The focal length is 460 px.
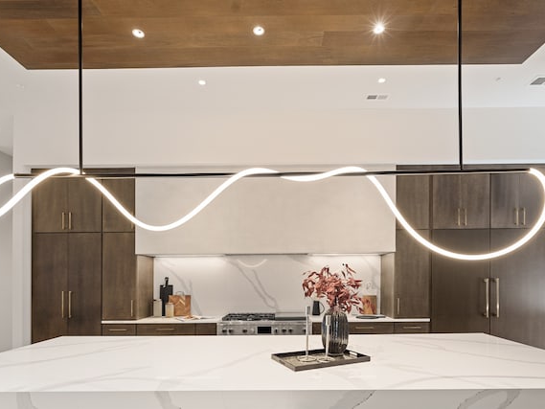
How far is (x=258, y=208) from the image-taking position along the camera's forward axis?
4.57 m

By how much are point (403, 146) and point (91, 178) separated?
317cm

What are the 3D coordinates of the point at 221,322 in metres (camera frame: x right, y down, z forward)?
(-0.48, 1.11, 4.39)

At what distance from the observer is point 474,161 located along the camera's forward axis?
177 inches

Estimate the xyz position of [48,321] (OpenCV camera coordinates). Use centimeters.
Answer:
(-216, 113, 453)

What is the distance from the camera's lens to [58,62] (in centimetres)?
288

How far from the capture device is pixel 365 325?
171 inches

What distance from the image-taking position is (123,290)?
14.8ft

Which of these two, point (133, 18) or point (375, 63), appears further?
point (375, 63)

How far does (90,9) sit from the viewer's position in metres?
2.31

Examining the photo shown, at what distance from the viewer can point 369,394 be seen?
171cm

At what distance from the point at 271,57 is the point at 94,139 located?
247cm

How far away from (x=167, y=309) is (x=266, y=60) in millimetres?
2898

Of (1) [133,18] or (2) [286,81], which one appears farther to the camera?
(2) [286,81]

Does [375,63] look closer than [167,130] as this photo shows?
Yes

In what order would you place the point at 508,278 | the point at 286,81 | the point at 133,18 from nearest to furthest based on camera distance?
the point at 133,18 < the point at 286,81 < the point at 508,278

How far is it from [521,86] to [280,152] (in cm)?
219

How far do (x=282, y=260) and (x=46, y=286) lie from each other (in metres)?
2.34

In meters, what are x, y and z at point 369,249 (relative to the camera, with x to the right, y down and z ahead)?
(0.94, 0.44, 4.48)

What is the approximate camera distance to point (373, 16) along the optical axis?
2370mm

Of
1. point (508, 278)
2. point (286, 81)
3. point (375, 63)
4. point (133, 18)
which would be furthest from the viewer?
point (508, 278)

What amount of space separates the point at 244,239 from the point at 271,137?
104cm

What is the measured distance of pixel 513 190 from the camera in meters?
4.45
